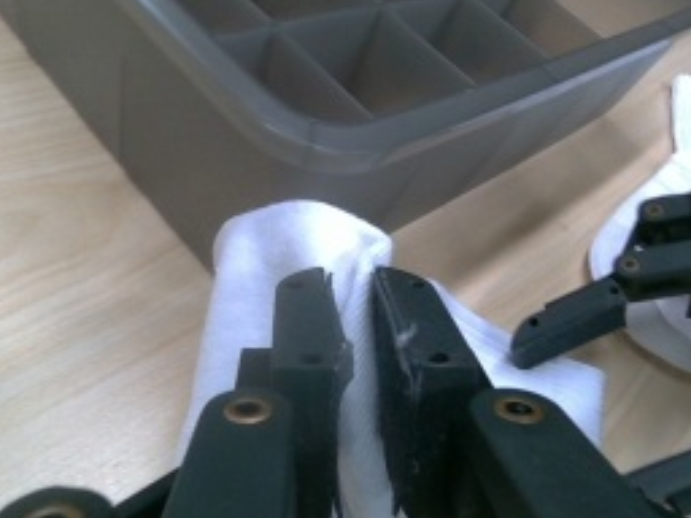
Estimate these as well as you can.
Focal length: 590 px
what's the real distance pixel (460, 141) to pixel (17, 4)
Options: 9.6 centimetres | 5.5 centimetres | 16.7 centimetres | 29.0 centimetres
16.7 centimetres
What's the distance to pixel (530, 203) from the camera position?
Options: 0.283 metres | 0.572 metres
0.283 metres
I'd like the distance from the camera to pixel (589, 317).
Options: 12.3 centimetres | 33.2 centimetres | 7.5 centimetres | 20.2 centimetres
20.2 centimetres
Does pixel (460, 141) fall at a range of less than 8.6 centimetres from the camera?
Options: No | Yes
No
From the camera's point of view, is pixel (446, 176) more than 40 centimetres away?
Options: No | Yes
No
